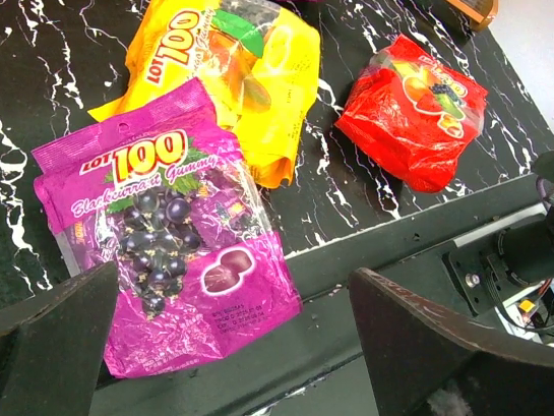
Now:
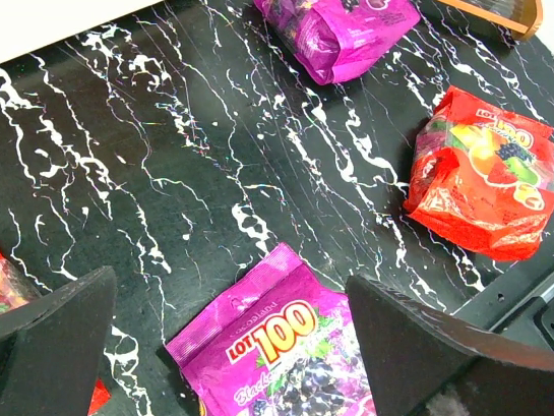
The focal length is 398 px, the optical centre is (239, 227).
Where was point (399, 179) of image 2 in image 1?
[337, 103]
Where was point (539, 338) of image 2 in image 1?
[443, 272]
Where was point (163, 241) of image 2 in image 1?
[82, 80]
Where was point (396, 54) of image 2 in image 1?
[359, 6]
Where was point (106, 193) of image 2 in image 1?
[35, 23]
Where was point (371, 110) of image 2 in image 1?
[323, 40]
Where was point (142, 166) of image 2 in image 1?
[81, 13]
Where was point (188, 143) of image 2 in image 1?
[133, 10]
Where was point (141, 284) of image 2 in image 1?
[48, 109]
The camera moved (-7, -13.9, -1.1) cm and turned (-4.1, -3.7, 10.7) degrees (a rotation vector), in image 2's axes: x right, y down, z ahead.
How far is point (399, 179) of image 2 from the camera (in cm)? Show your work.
Same point in image 1: (337, 103)
Lens distortion: small
Without the rotation = (337, 103) rotated by (4.1, 3.7, -10.7) degrees = (339, 49)
Disparity in y = 49 - 179 = -130 px
Pixels from centre = 49 - 227 = -178 px
Depth = (focal length · move down - pixels from centre · move ahead) / disparity = (398 · (-13.9) - (-178) · (-1.1)) / (-130) = (-5532.2 - 195.8) / (-130) = -5728 / (-130) = 44.1 cm
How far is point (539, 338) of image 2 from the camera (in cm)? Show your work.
Same point in image 1: (443, 272)
Lens distortion: small
Without the rotation = (443, 272) rotated by (4.1, 3.7, -10.7) degrees = (478, 202)
Disparity in y = 202 - 338 = -136 px
Pixels from centre = 202 - 227 = -25 px
Depth = (focal length · move down - pixels from centre · move ahead) / disparity = (398 · (-13.9) - (-25) · (-1.1)) / (-136) = (-5532.2 - 27.5) / (-136) = -5559.7 / (-136) = 40.9 cm
